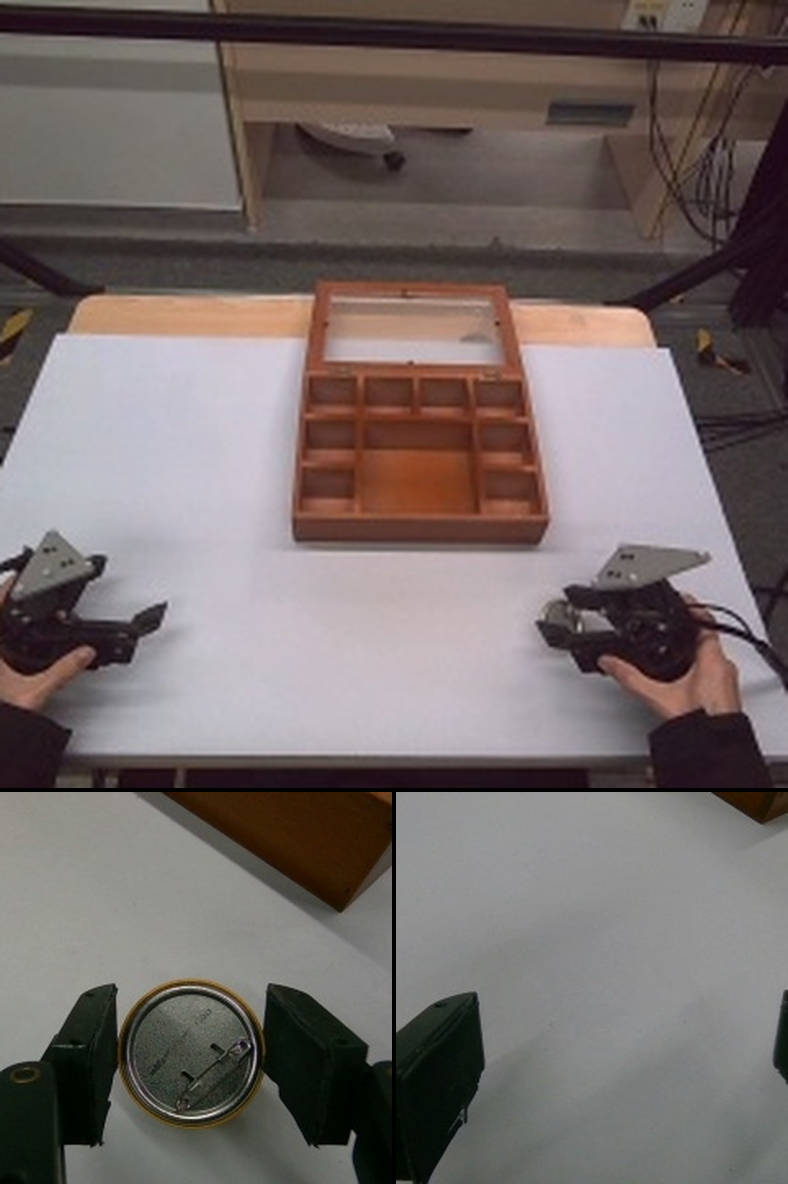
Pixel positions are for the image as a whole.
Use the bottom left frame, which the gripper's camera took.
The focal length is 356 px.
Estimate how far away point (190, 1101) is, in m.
0.088
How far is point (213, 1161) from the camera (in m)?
0.116
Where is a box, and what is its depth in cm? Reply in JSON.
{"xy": [319, 841], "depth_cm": 13.9}
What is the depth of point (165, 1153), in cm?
11.8
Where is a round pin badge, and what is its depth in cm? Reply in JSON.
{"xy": [190, 1052], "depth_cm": 9.1}
